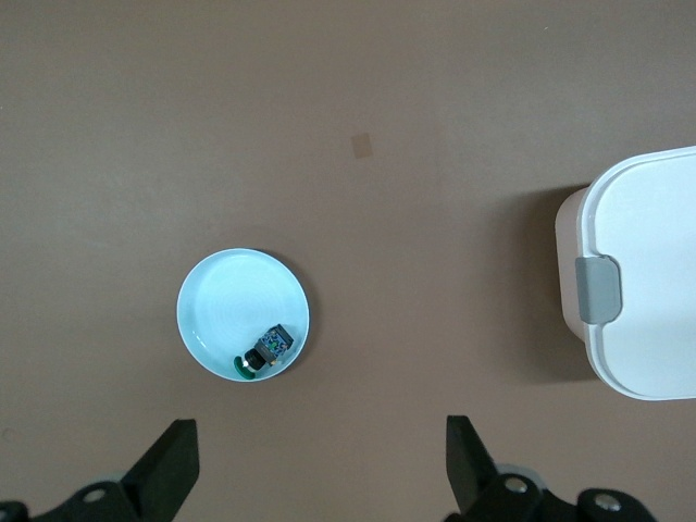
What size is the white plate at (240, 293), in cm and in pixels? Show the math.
True span ≈ 18.5 cm
Edges: (194, 267), (290, 362)
Span in pixels = sqrt((290 - 194)^2 + (362 - 267)^2) = 135 px
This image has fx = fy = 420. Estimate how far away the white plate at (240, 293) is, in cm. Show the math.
Distance from the camera = focal length * true span / span in pixels = 420 * 18.5 / 135 = 57.6 cm
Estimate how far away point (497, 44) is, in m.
0.524
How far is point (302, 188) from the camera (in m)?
0.566
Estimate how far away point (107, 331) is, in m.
0.616
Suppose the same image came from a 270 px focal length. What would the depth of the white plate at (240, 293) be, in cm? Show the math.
Distance from the camera = focal length * true span / span in pixels = 270 * 18.5 / 135 = 37.0 cm
